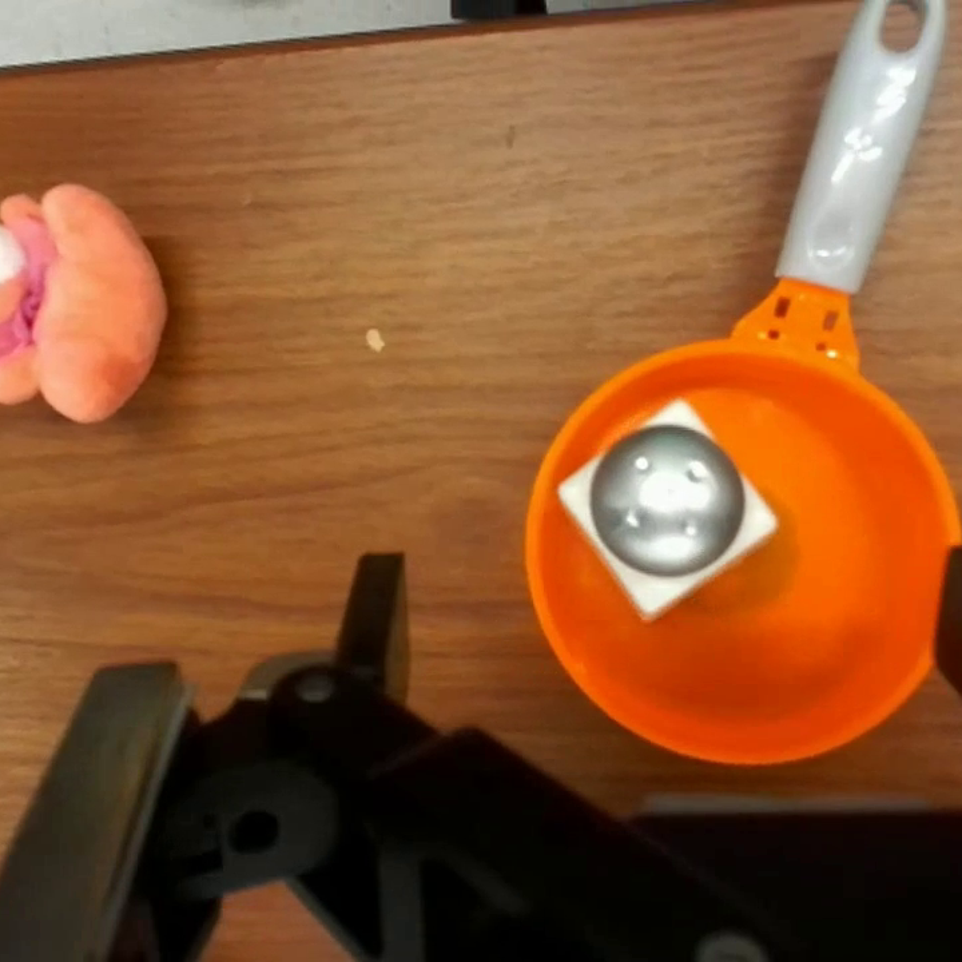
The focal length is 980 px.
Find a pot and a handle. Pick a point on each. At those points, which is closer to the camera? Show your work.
Pot: pixel (823, 633), depth ~ 22.3 cm
Handle: pixel (855, 162), depth ~ 19.8 cm
Compare the depths: 19.8 < 22.3
Closer: handle
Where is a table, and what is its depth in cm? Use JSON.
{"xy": [287, 468], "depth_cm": 25.2}
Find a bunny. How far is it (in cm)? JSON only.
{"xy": [94, 313], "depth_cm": 22.7}
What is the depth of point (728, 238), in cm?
23.2
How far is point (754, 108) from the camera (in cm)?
22.9
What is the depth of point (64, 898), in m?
0.083
